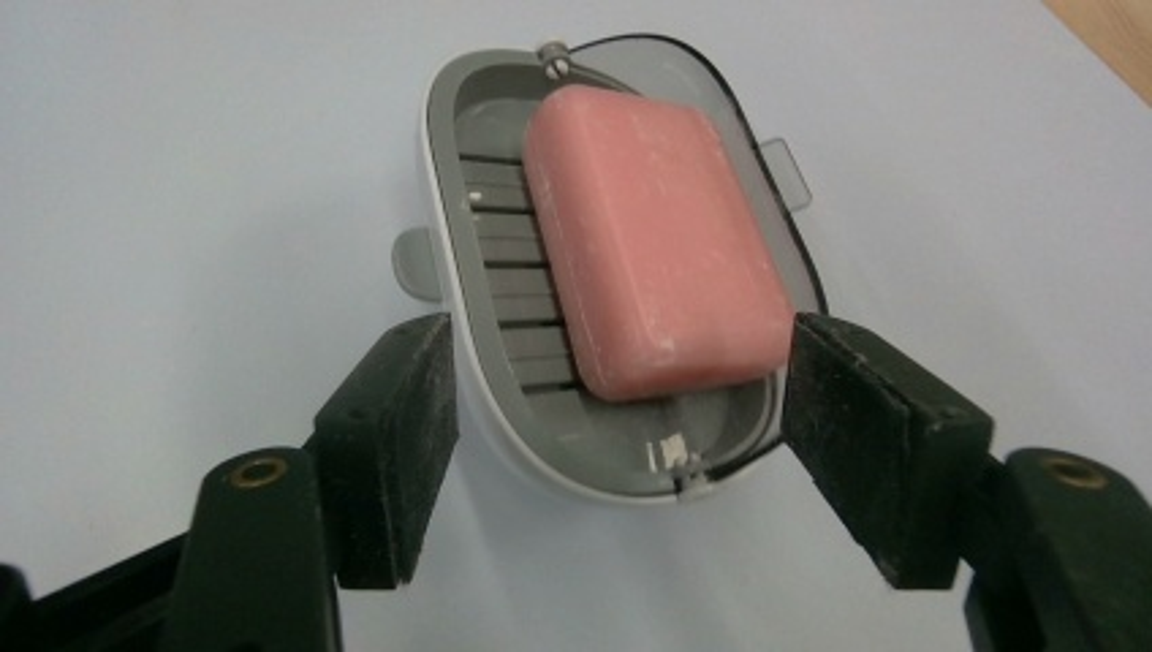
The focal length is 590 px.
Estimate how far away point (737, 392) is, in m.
0.134
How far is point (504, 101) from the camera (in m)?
0.166
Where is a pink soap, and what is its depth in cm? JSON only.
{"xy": [669, 289], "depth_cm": 12.7}
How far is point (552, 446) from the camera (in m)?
0.116
